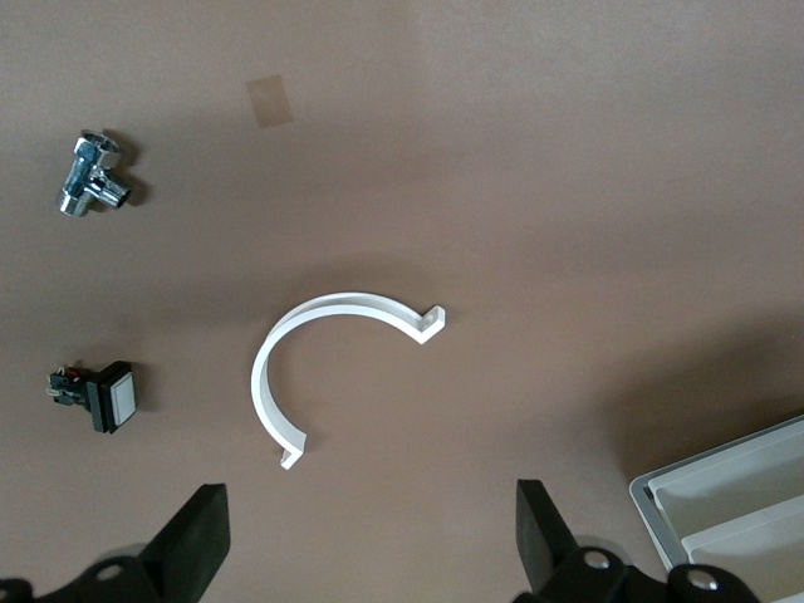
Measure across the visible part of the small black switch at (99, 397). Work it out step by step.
Real size ≈ 6.1 cm
Edge pixels: (57, 402), (134, 394)
Size in pixels = √((134 − 57)² + (402 − 394)²) = 77 px
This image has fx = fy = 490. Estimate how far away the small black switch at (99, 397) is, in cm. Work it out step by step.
Depth = focal length × real size ÷ size in pixels = 490 × 6.1 ÷ 77 = 38.8 cm
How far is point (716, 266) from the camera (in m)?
0.380
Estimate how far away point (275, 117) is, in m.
0.323
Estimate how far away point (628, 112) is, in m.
0.329
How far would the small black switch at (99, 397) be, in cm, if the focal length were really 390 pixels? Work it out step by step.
Depth = focal length × real size ÷ size in pixels = 390 × 6.1 ÷ 77 = 30.9 cm
